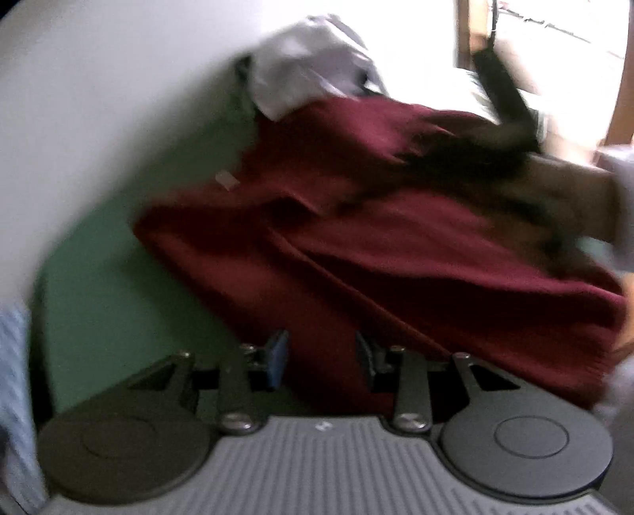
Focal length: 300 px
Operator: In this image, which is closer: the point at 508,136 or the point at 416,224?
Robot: point at 508,136
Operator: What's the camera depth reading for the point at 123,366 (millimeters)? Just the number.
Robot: 237
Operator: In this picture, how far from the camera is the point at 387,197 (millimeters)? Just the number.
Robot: 334
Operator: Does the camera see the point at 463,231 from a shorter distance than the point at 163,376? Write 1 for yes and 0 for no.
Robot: 0
